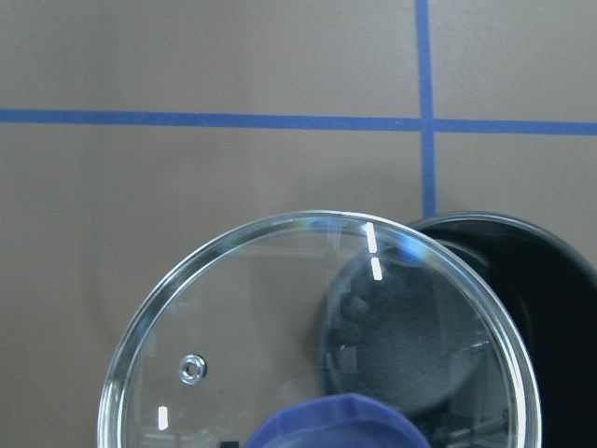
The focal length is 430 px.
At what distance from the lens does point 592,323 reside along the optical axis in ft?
0.84

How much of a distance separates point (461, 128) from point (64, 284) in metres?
0.31

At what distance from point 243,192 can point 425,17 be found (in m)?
0.19

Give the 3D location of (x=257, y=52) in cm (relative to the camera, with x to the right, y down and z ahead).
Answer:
(-3.0, -12.9, 32.4)

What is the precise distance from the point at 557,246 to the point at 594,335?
59 millimetres

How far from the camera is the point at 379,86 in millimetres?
325

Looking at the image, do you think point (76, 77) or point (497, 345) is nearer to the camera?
point (497, 345)

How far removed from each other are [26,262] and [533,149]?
1.251ft

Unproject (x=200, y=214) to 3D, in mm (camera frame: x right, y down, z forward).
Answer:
(-72, -8, 315)

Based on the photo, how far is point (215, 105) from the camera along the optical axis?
0.32m

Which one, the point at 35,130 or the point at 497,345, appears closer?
the point at 497,345

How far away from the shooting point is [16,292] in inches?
12.11

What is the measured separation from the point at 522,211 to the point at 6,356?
388 mm

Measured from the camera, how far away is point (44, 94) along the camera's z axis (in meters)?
0.32

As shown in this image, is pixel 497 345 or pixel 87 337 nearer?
pixel 497 345

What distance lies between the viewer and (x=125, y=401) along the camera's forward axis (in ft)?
0.65

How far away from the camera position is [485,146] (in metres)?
0.33

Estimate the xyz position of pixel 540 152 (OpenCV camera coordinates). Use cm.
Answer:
(18.3, -5.5, 32.6)

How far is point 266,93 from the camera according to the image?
0.32 m

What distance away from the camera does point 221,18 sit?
1.064 ft

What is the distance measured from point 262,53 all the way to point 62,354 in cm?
26.2
